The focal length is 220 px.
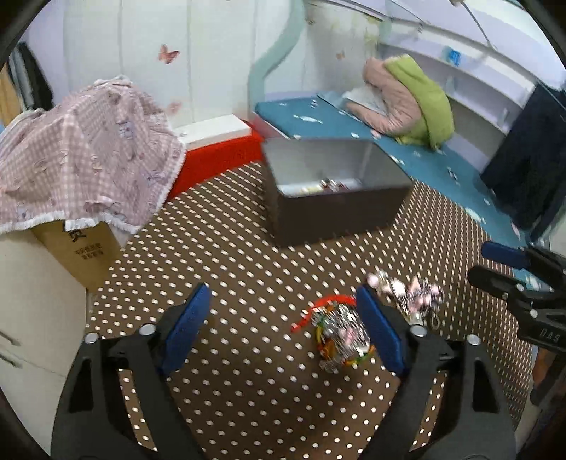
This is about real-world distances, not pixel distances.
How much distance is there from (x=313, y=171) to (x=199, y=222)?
150 millimetres

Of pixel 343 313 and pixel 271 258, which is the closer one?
pixel 343 313

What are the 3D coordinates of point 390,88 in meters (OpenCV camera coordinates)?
(0.631, -0.814, 0.966)

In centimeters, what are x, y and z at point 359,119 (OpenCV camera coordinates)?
(49.8, -70.8, 122.5)

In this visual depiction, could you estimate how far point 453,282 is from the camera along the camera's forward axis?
0.19m

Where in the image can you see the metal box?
(335, 188)

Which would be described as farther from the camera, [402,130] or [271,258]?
[402,130]

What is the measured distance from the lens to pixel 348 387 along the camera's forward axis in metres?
0.13

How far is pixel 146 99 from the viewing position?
734 millimetres

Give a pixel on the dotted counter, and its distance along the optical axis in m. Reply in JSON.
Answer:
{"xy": [230, 269], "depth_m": 0.193}

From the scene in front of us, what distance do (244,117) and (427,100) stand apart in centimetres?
119.0

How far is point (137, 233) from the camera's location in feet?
0.69

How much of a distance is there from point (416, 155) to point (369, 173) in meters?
1.02

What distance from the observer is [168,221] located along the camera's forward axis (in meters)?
0.23

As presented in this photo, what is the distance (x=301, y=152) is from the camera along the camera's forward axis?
0.24m

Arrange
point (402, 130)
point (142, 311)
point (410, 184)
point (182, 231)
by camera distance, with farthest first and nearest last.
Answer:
1. point (402, 130)
2. point (182, 231)
3. point (410, 184)
4. point (142, 311)

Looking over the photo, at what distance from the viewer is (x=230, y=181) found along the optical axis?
277 mm

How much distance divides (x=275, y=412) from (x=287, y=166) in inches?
9.67

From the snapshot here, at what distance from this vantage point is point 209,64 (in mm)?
960
